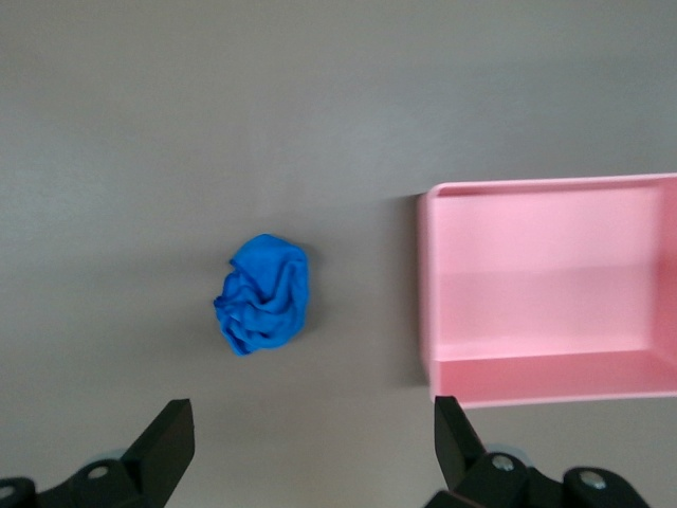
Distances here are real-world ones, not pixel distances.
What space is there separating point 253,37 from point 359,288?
322 millimetres

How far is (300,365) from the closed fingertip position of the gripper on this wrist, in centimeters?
38.1

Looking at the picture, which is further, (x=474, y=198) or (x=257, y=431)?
(x=257, y=431)

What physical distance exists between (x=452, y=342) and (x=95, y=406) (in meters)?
0.476

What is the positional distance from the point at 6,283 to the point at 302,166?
399mm

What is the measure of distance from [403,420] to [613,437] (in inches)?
11.40

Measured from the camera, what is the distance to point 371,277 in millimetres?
515

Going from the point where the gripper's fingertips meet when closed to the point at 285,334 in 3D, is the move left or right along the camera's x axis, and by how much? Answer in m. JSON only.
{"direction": "left", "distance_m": 0.055}

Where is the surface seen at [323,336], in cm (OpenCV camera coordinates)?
(-2.3, 10.3, 52.7)

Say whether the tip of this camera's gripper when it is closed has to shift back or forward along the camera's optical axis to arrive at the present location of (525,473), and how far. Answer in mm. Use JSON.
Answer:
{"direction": "back", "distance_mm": 64}

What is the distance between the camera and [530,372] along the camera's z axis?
0.496 m

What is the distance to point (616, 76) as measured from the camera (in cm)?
48.1

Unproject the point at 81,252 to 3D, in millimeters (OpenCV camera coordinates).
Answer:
(-322, -4, 505)

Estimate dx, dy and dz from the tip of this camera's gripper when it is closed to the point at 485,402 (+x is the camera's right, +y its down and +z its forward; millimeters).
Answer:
(167, 100, 279)

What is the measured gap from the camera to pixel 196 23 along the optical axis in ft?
1.529

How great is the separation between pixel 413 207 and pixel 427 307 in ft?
0.399

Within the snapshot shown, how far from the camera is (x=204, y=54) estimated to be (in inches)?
18.55

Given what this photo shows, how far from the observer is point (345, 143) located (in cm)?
48.9

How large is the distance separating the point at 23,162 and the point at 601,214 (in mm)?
706

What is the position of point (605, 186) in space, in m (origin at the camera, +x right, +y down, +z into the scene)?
(0.323, -0.084, 0.495)

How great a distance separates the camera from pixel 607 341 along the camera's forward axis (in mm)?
530

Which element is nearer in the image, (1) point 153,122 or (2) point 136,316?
(1) point 153,122

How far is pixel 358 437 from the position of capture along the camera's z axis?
1.800ft

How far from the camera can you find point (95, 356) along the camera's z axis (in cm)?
52.6
